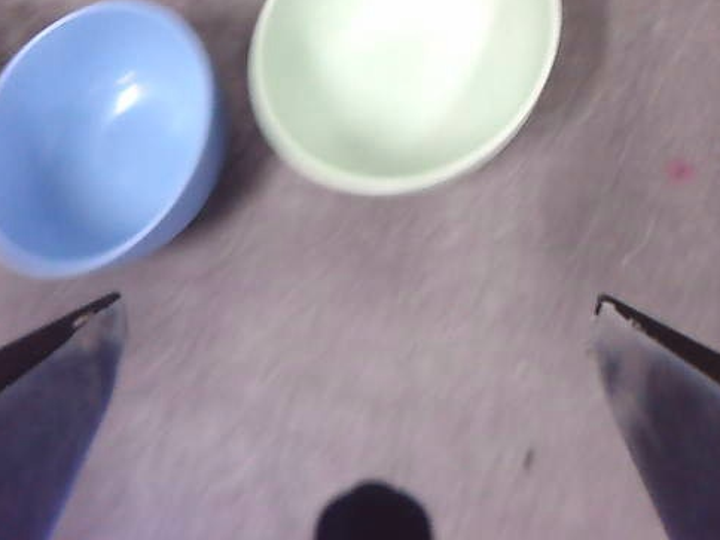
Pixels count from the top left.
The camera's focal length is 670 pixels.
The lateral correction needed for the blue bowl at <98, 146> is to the left.
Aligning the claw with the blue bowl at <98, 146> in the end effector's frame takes 15.0 cm left and 4.7 cm down.
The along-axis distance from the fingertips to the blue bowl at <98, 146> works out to 25.8 cm.
